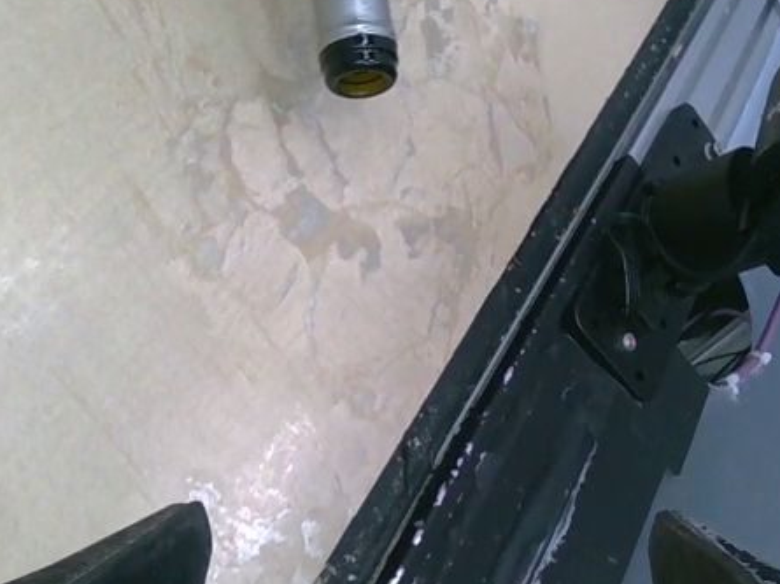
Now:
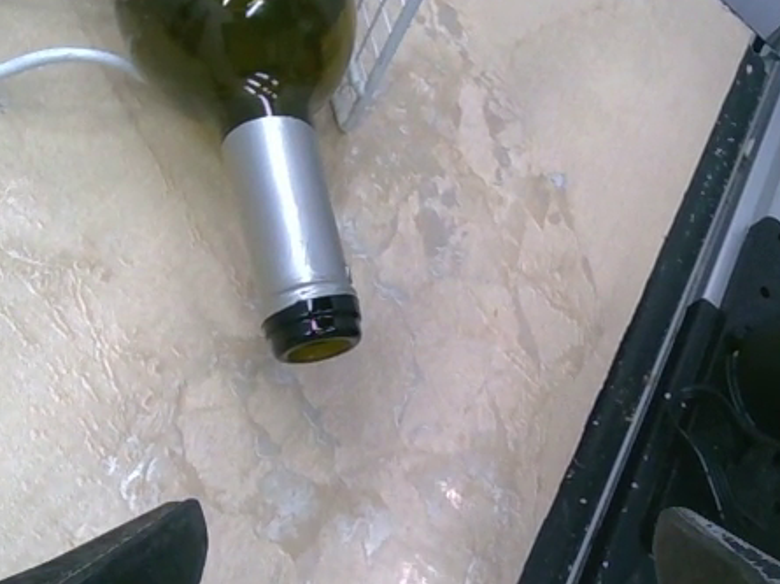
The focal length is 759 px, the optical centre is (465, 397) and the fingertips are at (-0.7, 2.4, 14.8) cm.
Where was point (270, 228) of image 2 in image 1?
out of view
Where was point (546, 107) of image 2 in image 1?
out of view
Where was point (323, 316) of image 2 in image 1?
[373, 50]
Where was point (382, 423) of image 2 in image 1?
[382, 178]
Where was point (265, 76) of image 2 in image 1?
out of view
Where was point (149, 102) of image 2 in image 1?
out of view
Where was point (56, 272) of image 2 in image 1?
out of view
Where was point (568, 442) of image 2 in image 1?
[515, 236]
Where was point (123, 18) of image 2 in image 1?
out of view
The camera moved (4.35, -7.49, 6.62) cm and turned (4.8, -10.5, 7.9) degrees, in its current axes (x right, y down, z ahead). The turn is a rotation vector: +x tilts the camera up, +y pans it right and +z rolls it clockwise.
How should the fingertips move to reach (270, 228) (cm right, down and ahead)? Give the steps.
Same point in image 1: out of view, so can't triangulate
Depth: about 21.7 cm
Right of the camera = (x - centre x) * depth / focal length = (270 - 465) * 21.7 / 759 = -5.6 cm
Down from the camera = (y - centre y) * depth / focal length = (228 - 397) * 21.7 / 759 = -4.8 cm
From the fingertips = (right, down, depth) - fingertips = (-5.6, -4.8, 21.7) - (-0.7, 2.4, 14.8) = (-4.9, -7.2, 6.9) cm
Between the fingers? no
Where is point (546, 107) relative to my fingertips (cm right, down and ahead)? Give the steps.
Same point in image 1: out of view, so can't triangulate
Depth: about 35.9 cm
Right of the camera = (x - centre x) * depth / focal length = (546 - 465) * 35.9 / 759 = 3.8 cm
Down from the camera = (y - centre y) * depth / focal length = (107 - 397) * 35.9 / 759 = -13.7 cm
From the fingertips = (right, down, depth) - fingertips = (3.8, -13.7, 35.9) - (-0.7, 2.4, 14.8) = (4.5, -16.1, 21.1) cm
Between the fingers? no
